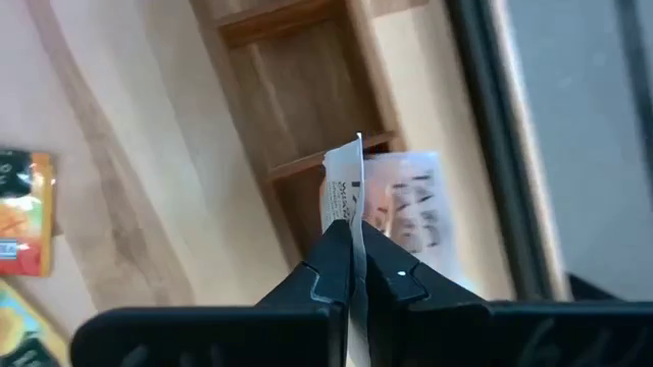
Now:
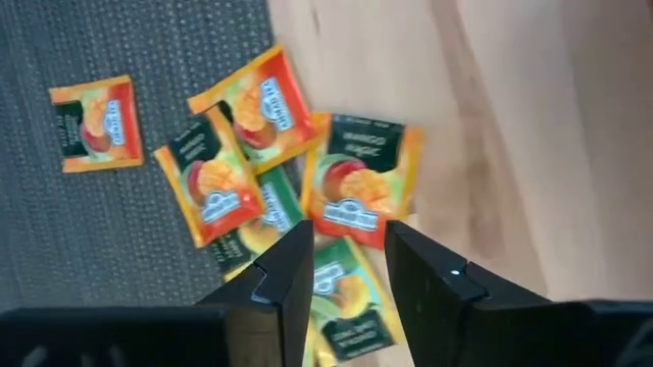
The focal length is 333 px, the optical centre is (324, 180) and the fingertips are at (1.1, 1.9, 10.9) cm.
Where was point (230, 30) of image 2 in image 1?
out of view
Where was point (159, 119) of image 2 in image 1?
out of view
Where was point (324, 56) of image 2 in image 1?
out of view
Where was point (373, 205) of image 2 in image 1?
[9, 232]
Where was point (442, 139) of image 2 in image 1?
[73, 161]
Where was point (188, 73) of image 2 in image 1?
out of view
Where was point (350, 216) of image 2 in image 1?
out of view
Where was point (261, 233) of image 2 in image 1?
out of view
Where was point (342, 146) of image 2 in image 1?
out of view
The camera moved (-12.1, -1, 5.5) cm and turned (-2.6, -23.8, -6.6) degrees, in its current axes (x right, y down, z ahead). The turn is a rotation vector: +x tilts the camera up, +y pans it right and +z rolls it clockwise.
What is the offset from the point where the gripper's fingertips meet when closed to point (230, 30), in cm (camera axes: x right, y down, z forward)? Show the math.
Same point in image 1: out of view, so can't triangulate
Depth ≈ 21.1 cm
Right of the camera = (x - centre x) · depth / focal length = (230 - 324) · 21.1 / 333 = -6.0 cm
Down from the camera = (y - centre y) · depth / focal length = (30 - 180) · 21.1 / 333 = -9.5 cm
Offset = (right, down, depth) - fingertips = (-6.0, -9.5, 21.1) - (1.1, 1.9, 10.9) = (-7.1, -11.4, 10.2) cm
Between the fingers? no
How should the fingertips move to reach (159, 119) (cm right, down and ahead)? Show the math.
Same point in image 1: out of view, so can't triangulate
Depth ≈ 23.7 cm
Right of the camera = (x - centre x) · depth / focal length = (159 - 324) · 23.7 / 333 = -11.7 cm
Down from the camera = (y - centre y) · depth / focal length = (119 - 180) · 23.7 / 333 = -4.3 cm
Offset = (right, down, depth) - fingertips = (-11.7, -4.3, 23.7) - (1.1, 1.9, 10.9) = (-12.8, -6.2, 12.8) cm
Between the fingers? no
